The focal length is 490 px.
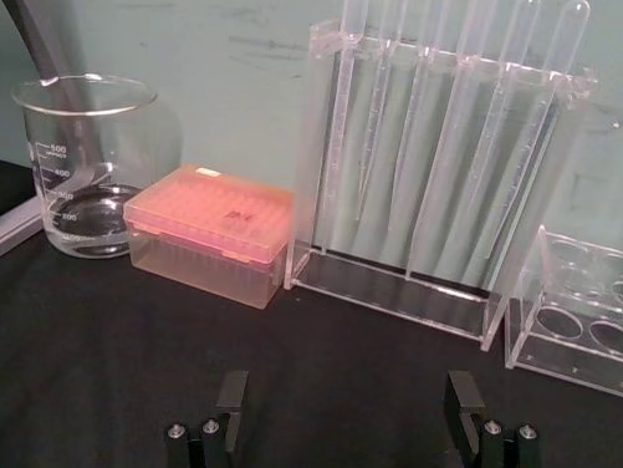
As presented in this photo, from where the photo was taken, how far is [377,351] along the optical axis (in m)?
0.327

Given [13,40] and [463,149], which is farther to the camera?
[13,40]

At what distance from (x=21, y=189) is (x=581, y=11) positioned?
46.5cm

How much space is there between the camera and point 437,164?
35.2cm

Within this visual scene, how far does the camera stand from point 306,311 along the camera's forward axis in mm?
353

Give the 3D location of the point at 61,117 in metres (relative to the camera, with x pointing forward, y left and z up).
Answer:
(0.315, 0.159, 0.074)

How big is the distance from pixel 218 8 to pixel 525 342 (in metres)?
0.320

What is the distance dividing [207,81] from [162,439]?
0.263m

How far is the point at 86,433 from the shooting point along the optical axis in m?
0.255

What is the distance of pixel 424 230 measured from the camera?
38.6cm

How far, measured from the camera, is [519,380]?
0.316 meters

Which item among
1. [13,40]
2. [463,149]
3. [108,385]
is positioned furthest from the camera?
[13,40]

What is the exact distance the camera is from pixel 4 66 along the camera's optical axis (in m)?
0.440

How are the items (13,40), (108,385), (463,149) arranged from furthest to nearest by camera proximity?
(13,40) → (463,149) → (108,385)

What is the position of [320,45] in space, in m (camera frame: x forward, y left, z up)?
(0.297, -0.005, 0.115)

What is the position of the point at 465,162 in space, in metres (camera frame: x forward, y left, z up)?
(0.348, -0.111, 0.051)

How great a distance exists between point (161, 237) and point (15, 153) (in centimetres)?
24.7

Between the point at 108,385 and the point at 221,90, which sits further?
the point at 221,90

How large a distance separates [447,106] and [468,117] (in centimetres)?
1.6

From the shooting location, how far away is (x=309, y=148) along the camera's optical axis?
352 mm

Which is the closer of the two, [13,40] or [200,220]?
[200,220]

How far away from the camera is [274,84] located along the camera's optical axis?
371 millimetres

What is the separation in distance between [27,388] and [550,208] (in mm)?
354
